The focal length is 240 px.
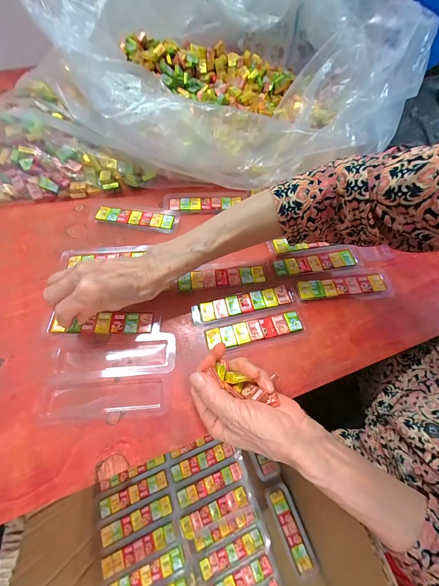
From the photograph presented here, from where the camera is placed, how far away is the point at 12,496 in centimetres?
22.7

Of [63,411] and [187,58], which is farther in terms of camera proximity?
[187,58]

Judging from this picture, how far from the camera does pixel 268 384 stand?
0.772 feet

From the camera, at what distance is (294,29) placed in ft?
1.804

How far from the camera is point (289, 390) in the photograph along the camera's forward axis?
0.907 feet

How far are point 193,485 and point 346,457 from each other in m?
0.351

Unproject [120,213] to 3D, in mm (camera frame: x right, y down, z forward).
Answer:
(-155, -124, 384)

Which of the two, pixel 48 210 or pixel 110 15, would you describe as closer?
pixel 48 210

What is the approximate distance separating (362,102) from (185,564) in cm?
81.8

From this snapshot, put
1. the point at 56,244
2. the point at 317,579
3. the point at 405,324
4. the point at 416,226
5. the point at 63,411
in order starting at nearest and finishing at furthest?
the point at 416,226, the point at 63,411, the point at 405,324, the point at 56,244, the point at 317,579

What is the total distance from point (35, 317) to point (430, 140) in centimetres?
64.2

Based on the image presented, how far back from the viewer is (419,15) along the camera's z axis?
0.408 meters

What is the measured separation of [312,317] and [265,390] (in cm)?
12.9

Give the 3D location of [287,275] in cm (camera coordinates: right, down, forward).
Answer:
(9.4, -2.4, 34.0)

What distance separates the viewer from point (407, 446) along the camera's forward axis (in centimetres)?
30.6

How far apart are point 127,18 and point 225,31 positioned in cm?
29.6

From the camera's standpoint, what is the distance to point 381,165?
0.710 feet

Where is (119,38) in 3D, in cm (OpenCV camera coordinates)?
(-20.6, -52.7, 50.6)

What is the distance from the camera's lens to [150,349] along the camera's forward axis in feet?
0.947

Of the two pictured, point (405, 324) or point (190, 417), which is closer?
point (190, 417)

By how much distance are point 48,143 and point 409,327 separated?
0.599 m

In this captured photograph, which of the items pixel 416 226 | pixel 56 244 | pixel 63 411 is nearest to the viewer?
pixel 416 226

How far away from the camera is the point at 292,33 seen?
56.2 centimetres
